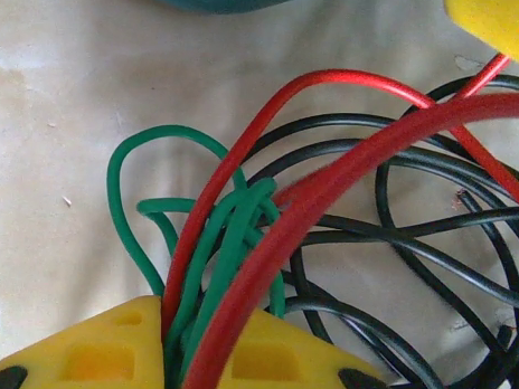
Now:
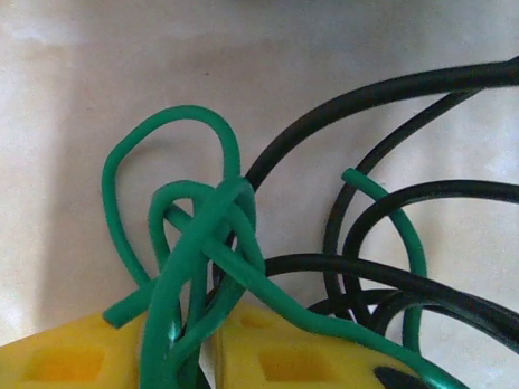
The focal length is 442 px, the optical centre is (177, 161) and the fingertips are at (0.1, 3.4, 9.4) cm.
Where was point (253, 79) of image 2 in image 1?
[194, 91]
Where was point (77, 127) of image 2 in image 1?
[40, 143]
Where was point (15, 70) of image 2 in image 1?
out of view
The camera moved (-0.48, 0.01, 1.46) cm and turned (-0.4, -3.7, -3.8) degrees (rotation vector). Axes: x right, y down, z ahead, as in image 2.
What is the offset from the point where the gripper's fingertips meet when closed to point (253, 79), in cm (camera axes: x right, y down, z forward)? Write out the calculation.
In image 1: (194, 91)
Lens distortion: small
Without the rotation = (194, 91) rotated by (0.4, 3.7, 3.8) degrees = (227, 90)
Shift in x = 227 - 253 = -26 px
Pixels from centre = 227 - 177 = 50 px
Depth = (focal length × move right - pixels from centre × move ahead) / shift = (442 × (-0.48) - 50 × 1.46) / (-26) = (-212.16 - 73) / (-26) = -285.16 / (-26) = 11.0 cm
Right of the camera = (x - centre x) × depth / focal length = (253 - 177) × 11.0 / 442 = 1.9 cm
Down from the camera = (y - centre y) × depth / focal length = (79 - 161) × 11.0 / 442 = -2.0 cm
From the fingertips = (right, down, depth) - fingertips = (1.9, -2.0, 11.0) - (0.1, 3.4, 9.4) = (1.8, -5.4, 1.6) cm
Between the fingers? no
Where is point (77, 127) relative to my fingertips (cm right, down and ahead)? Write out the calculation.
In image 1: (40, 143)
Lens distortion: small
Without the rotation = (40, 143) rotated by (0.4, 3.7, 3.8) degrees = (72, 132)
Shift in x = 72 - 77 = -5 px, too small to triangulate
Depth ≈ 10.1 cm
Right of the camera = (x - centre x) × depth / focal length = (77 - 177) × 10.1 / 442 = -2.3 cm
Down from the camera = (y - centre y) × depth / focal length = (127 - 161) × 10.1 / 442 = -0.8 cm
From the fingertips = (right, down, depth) - fingertips = (-2.3, -0.8, 10.1) - (0.1, 3.4, 9.4) = (-2.4, -4.2, 0.7) cm
Between the fingers? no
